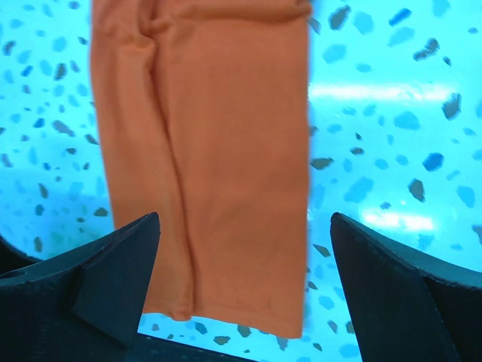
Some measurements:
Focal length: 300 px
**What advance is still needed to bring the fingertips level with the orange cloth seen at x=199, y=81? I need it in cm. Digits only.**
16.7

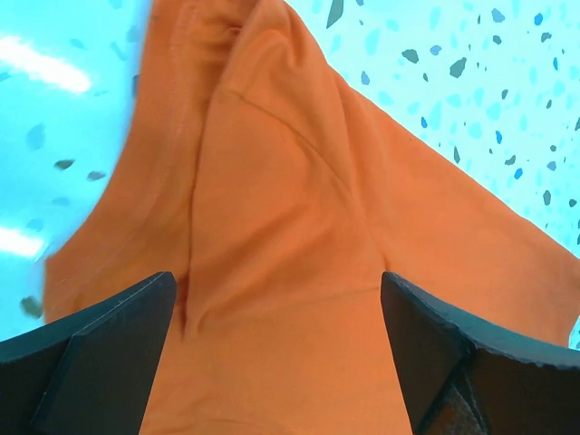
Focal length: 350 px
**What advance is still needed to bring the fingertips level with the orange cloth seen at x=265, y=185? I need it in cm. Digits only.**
10.4

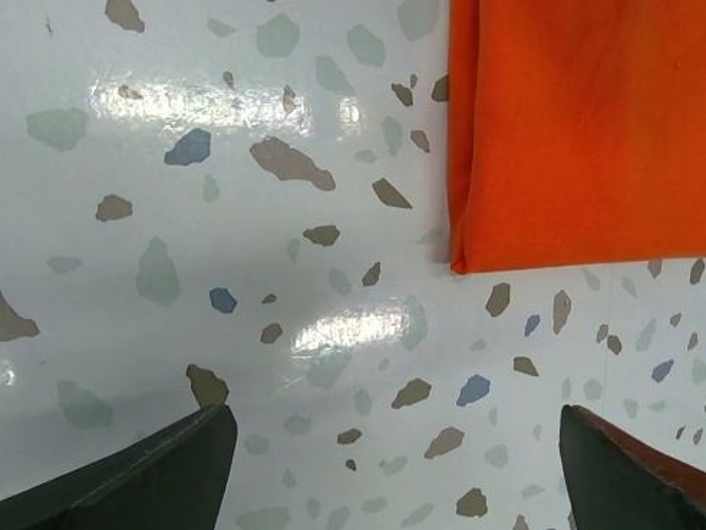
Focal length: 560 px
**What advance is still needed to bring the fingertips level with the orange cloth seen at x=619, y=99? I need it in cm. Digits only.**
15.3

